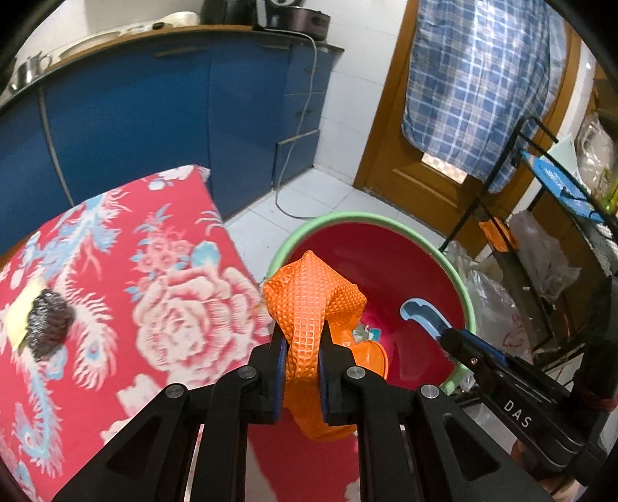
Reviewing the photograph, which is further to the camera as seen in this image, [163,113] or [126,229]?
[163,113]

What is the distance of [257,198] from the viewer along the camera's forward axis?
1.118m

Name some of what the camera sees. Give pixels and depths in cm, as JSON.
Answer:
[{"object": "bin", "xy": [309, 226], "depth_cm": 27.3}]

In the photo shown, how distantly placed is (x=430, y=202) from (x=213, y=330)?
1313 millimetres

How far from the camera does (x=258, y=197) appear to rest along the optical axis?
1.121 m

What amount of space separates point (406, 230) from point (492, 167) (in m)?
0.865

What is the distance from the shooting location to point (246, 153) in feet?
2.803

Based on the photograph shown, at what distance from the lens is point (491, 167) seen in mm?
718

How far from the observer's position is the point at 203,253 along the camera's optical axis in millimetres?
211

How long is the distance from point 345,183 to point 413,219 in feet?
1.498

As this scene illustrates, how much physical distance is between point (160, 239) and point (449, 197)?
1307 mm

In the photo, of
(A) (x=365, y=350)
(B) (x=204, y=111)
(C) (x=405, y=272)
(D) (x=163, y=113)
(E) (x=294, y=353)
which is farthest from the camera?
(B) (x=204, y=111)

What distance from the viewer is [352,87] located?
96.8 centimetres

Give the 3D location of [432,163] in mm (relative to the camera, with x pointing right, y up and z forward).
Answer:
(661, 517, 1023)

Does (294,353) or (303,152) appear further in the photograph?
(303,152)

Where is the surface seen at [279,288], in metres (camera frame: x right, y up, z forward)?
(-0.012, -0.012, 0.119)

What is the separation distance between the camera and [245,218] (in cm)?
104.6

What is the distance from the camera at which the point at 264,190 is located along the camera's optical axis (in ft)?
3.716
